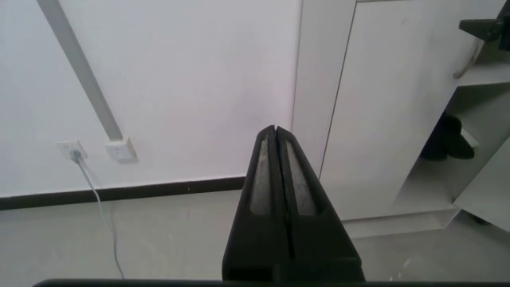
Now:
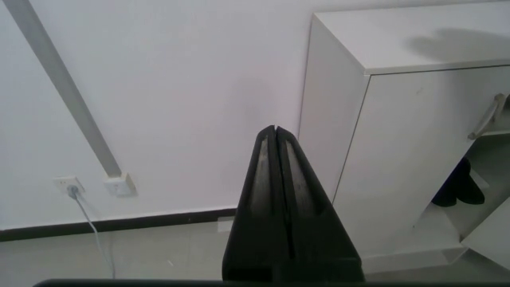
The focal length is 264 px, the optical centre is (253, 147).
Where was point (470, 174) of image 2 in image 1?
[461, 134]
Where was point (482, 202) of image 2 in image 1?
[472, 156]
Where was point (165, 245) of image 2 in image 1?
[165, 213]
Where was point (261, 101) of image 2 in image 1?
[257, 61]
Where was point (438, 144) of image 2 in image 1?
[424, 83]
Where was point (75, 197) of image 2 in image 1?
[77, 162]
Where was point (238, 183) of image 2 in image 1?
[236, 150]
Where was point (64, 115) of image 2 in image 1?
[67, 74]
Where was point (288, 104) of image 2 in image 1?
[283, 65]
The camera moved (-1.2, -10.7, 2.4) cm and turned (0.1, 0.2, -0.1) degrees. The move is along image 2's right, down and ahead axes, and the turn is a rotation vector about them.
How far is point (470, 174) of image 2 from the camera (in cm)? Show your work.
Match in image 1: (461, 134)
Lens distortion: small
Without the rotation = (461, 134) rotated by (-0.1, -0.2, 0.1) degrees = (460, 135)
Parallax in y = 135 − 174 = -39 px
Pixels from centre = 135 − 147 = -12 px
Depth = (focal length × move down − pixels from centre × move ahead) ÷ parallax = (264 × (-10.7) − (-12) × 2.4) ÷ (-39) = (-2824.8 − (-28.8)) ÷ (-39) = -2796 ÷ (-39) = 71.7 cm
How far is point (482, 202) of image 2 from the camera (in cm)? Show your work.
Match in image 1: (472, 156)
Lens distortion: small
Without the rotation = (472, 156) rotated by (-0.1, -0.2, 0.1) degrees = (470, 157)
Parallax in y = 157 − 202 = -45 px
Pixels from centre = 157 − 147 = 10 px
Depth = (focal length × move down − pixels from centre × move ahead) ÷ parallax = (264 × (-10.7) − 10 × 2.4) ÷ (-45) = (-2824.8 − 24) ÷ (-45) = -2848.8 ÷ (-45) = 63.3 cm
